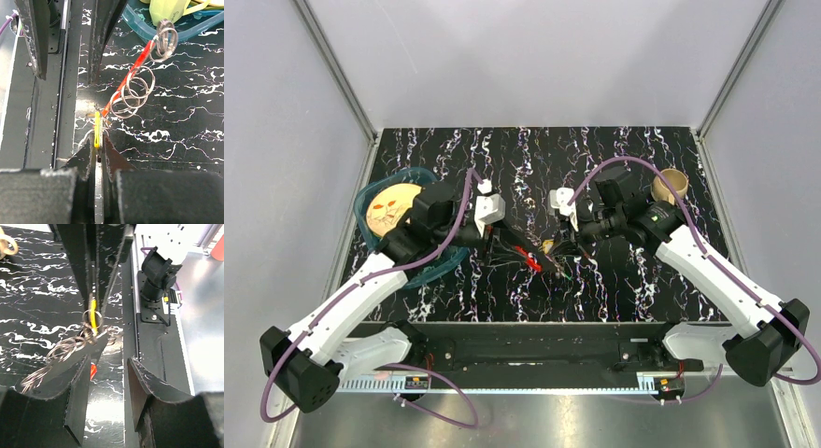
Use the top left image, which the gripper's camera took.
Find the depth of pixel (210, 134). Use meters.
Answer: Depth: 0.387 meters.
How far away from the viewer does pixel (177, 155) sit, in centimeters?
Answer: Close to 37.8 centimeters.
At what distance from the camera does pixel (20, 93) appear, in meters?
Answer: Looks like 0.417 meters.
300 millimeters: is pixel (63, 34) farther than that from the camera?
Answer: Yep.
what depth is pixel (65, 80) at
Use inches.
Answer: Pixel (65, 80) sits about 17.0 inches away.
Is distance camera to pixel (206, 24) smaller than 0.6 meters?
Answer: Yep.
